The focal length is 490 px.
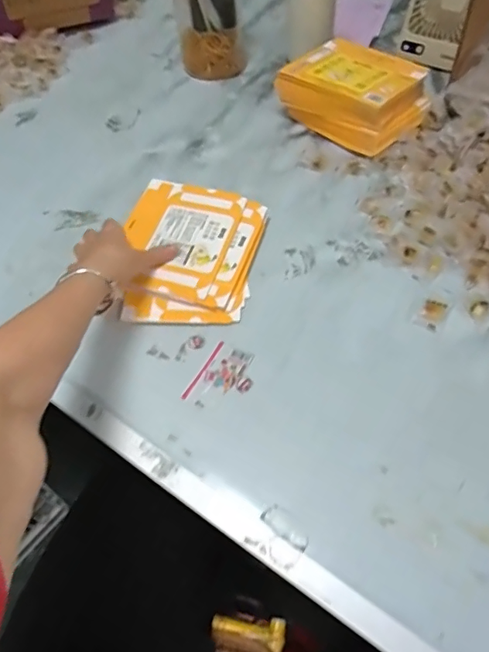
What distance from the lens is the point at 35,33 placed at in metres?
0.907

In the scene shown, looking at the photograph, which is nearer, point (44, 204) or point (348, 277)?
point (348, 277)

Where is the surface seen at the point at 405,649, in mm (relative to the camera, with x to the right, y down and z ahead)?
(126, 252, 385)

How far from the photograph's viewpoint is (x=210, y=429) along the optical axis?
1.637 feet

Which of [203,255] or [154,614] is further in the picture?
[203,255]

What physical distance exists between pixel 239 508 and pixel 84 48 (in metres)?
0.875

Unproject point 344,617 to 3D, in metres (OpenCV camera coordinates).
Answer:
(0.082, 0.238, 0.401)

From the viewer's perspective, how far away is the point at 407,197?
0.636 meters

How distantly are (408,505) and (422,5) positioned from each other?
0.768 metres

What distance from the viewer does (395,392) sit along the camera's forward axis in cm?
50.7

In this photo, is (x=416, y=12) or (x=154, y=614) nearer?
(x=154, y=614)

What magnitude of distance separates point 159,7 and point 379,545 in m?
1.038

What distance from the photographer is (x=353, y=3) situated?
37.18 inches

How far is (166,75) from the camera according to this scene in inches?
33.52

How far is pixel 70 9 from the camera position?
90.5 cm

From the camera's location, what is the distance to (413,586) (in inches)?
16.06

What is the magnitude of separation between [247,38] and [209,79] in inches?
5.61

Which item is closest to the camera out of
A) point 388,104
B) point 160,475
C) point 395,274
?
point 160,475

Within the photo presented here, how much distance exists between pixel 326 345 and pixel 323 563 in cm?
21.9

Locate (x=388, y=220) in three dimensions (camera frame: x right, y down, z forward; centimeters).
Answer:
(18.3, -13.4, 62.7)

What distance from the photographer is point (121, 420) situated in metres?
0.506

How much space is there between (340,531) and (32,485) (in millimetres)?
266

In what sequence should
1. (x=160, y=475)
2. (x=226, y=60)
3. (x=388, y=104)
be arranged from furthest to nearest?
1. (x=226, y=60)
2. (x=388, y=104)
3. (x=160, y=475)
